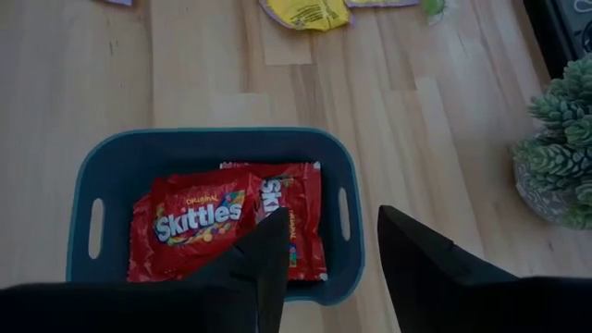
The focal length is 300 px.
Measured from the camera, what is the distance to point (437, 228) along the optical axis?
9.74 inches

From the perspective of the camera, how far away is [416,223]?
0.089 meters

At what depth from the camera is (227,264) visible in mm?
66

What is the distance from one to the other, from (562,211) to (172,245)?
0.258 meters

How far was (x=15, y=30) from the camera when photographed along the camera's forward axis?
23.4 centimetres

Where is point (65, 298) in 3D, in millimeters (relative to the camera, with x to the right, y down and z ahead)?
(-28, 16, 36)

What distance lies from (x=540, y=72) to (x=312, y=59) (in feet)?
0.792

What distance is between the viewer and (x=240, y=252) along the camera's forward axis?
7.2 centimetres

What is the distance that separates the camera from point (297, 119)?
0.252 metres

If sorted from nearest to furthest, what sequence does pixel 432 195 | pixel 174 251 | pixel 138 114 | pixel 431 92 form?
pixel 174 251
pixel 138 114
pixel 432 195
pixel 431 92

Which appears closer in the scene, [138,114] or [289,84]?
[138,114]

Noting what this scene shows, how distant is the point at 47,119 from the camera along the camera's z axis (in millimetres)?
221

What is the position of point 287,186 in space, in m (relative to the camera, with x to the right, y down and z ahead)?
(-0.008, 0.012, 0.204)

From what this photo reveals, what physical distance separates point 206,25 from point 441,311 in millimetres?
275

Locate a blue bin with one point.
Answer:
(208, 147)

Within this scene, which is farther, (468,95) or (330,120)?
(468,95)

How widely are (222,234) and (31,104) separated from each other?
18.1 cm

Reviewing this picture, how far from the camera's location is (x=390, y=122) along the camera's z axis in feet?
0.872
